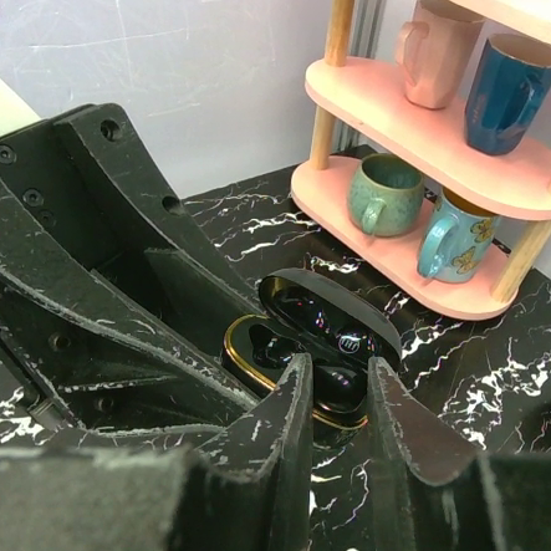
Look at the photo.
What's the distance from the claw tips to the case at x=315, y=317? A rough figure will do. Don't use digits.
Twenty millimetres.

